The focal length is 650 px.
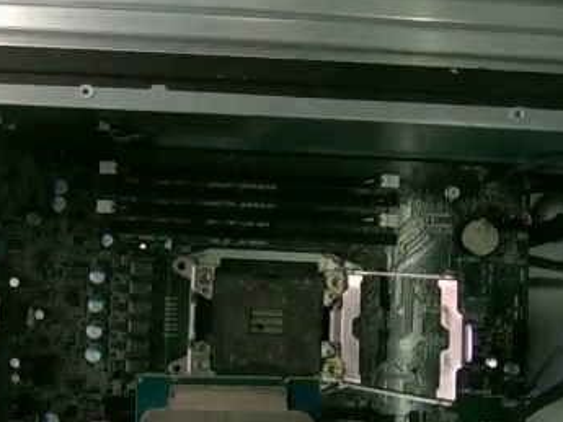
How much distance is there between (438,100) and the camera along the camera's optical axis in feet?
0.703

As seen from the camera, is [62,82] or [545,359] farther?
[545,359]

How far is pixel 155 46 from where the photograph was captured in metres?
0.370

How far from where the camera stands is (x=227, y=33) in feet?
1.239

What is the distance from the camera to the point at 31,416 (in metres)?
0.329

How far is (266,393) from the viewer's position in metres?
0.161

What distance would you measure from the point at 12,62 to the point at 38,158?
152 mm

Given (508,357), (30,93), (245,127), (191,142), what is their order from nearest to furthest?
(30,93) → (245,127) → (191,142) → (508,357)

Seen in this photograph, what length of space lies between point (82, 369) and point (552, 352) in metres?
0.264

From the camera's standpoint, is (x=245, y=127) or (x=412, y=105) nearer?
(x=412, y=105)

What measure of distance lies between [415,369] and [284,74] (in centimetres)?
20.0

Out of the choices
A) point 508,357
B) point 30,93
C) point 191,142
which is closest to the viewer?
point 30,93

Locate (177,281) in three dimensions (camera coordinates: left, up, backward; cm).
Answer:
(5.6, -3.8, -34.5)

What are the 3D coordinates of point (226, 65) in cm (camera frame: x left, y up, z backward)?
(1.8, 4.6, -20.4)

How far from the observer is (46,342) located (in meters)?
0.332

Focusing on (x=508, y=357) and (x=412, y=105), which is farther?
(x=508, y=357)

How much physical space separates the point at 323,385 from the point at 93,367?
0.123 m

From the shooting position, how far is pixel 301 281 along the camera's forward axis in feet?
1.159

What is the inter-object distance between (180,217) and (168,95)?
0.151 meters

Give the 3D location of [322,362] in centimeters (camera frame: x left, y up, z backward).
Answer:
(-2.1, -8.1, -35.3)

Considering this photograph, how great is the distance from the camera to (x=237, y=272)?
0.348m

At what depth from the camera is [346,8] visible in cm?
38.9

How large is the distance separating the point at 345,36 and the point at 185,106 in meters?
0.209
